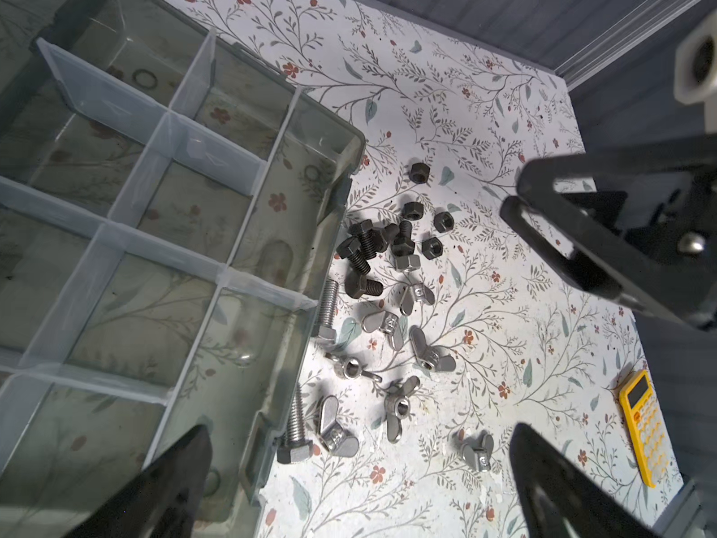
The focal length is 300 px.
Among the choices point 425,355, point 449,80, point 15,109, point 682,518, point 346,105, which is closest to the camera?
point 15,109

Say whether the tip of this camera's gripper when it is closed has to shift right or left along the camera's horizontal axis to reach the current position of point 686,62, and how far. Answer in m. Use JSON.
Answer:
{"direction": "right", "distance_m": 0.179}

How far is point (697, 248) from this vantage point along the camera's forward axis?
0.349ft

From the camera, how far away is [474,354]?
1.117 feet

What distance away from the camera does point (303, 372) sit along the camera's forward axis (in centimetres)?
25.1

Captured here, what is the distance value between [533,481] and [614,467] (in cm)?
50.2

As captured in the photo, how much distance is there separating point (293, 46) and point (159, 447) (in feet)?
1.124

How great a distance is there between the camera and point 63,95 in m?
0.193

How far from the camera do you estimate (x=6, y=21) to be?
20.1 centimetres

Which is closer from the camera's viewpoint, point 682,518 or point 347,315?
point 347,315

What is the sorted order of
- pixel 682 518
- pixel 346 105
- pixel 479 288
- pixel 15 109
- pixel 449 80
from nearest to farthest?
pixel 15 109, pixel 346 105, pixel 479 288, pixel 449 80, pixel 682 518

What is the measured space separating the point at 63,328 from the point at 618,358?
664 mm

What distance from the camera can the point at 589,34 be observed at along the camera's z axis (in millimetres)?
545

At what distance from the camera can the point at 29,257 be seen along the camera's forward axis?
7.26 inches

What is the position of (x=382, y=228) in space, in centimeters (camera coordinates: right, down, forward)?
(2.4, -3.7, 29.5)

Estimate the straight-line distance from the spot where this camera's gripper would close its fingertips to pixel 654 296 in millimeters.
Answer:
119

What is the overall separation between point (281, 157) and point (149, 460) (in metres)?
0.227

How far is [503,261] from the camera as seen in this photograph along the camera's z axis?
39.5cm

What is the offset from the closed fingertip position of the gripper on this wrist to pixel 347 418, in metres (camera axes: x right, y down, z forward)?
(-0.009, 0.069, 0.165)

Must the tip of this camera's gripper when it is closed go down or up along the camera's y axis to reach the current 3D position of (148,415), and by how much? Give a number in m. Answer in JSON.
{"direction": "down", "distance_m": 0.038}

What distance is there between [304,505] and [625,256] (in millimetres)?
252

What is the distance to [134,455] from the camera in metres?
0.189

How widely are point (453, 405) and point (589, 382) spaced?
0.264 m

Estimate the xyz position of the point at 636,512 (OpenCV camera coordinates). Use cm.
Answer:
(39.1, 32.1, 42.2)

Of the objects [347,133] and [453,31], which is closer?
[347,133]

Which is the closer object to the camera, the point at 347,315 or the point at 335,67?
the point at 347,315

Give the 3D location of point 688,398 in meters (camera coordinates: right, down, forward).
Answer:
(0.563, 0.206, 0.510)
